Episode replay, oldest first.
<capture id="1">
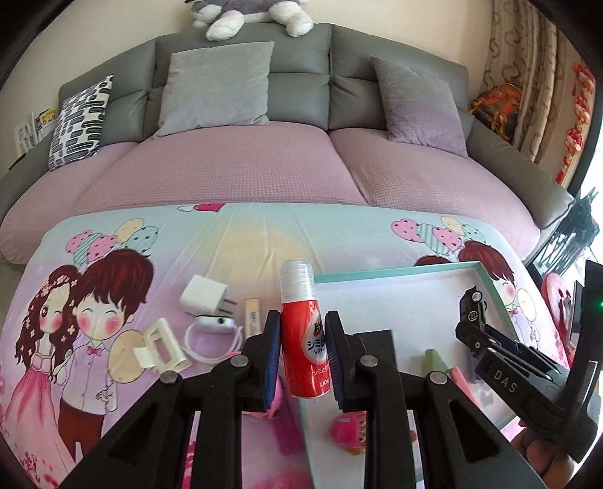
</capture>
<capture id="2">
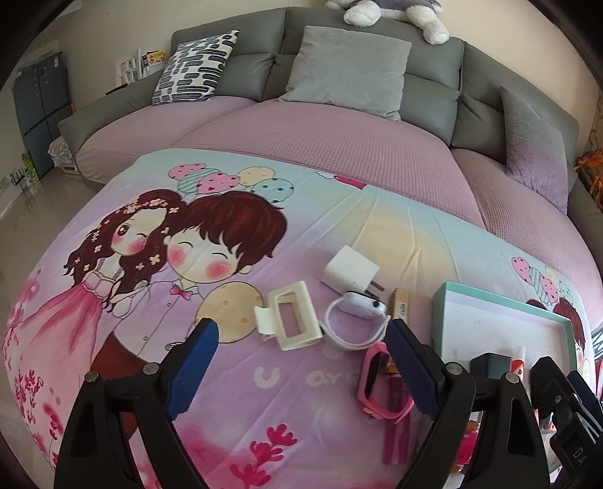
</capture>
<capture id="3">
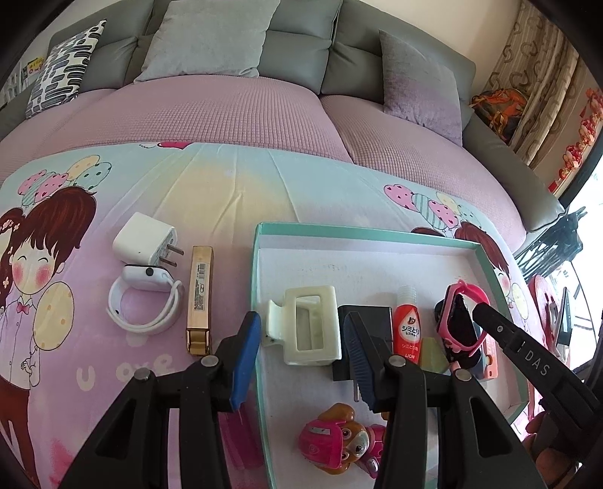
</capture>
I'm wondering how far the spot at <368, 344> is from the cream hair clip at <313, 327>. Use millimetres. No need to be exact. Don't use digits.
Sixty-one millimetres
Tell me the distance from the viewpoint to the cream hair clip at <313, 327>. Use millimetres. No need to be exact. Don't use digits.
One hundred forty-two millimetres
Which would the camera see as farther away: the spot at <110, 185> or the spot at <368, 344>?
The spot at <110, 185>
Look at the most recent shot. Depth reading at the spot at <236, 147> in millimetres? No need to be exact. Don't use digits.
Two hundred eighty-four millimetres
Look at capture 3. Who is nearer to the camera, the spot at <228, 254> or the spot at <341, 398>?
The spot at <341, 398>
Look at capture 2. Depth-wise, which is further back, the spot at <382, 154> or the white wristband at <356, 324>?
The spot at <382, 154>
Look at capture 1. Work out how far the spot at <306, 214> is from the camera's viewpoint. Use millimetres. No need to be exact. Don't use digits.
Three hundred sixty-four millimetres
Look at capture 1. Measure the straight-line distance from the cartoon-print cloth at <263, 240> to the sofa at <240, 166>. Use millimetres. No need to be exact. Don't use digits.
Two hundred fifty-one millimetres
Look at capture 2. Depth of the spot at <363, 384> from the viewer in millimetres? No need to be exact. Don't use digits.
One hundred fifty-seven millimetres
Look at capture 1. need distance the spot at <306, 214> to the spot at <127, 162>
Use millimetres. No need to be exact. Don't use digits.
Five hundred eighty-two millimetres
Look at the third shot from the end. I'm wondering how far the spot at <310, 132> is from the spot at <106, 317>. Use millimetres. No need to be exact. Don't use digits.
Seven hundred sixty-four millimetres
